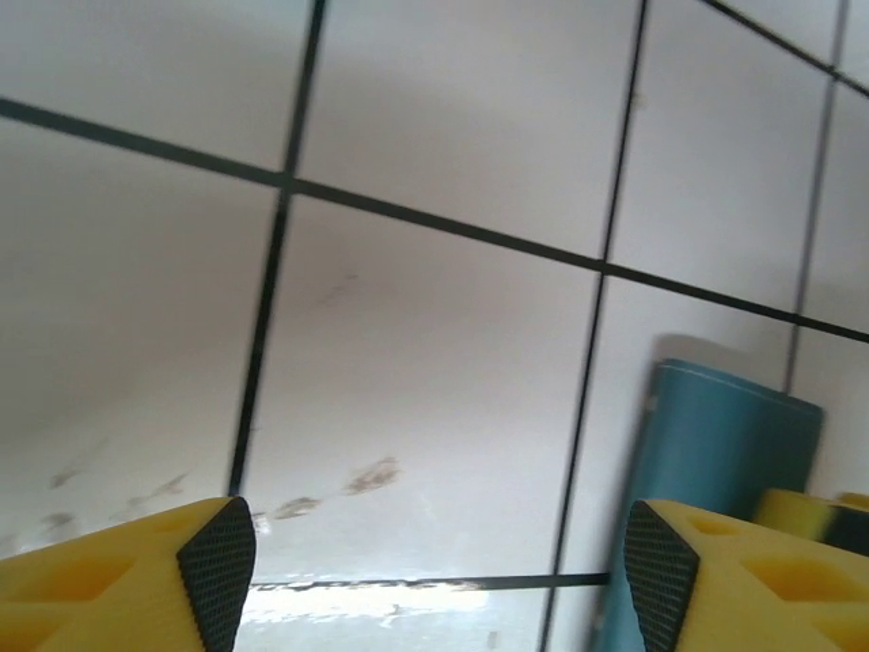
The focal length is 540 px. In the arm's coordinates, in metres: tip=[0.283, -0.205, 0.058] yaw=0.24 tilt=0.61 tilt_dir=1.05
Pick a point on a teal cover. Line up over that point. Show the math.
Teal cover: pixel (725, 438)
Spot straight below the gripper: (353, 455)
Offset right in the image ≈ 0.122 m
Offset up in the image ≈ -0.004 m
Image right, in the arm's axes = (cos(yaw), sin(yaw)) = (cos(0.24), sin(0.24)) = (0.971, 0.238)
Image up, in the arm's axes = (-sin(yaw), cos(yaw)) = (-0.238, 0.971)
Move = offset right × image right + offset up × image up = 0.122 × (0.971, 0.238) + (-0.004) × (-0.238, 0.971) = (0.119, 0.025) m
New position = tip + move = (0.283, -0.205) + (0.119, 0.025) = (0.402, -0.180) m
Length of the move = √(0.119² + 0.025²) = 0.122 m
Already lined up (within 0.02 m)? 0.122 ≥ 0.02, so no
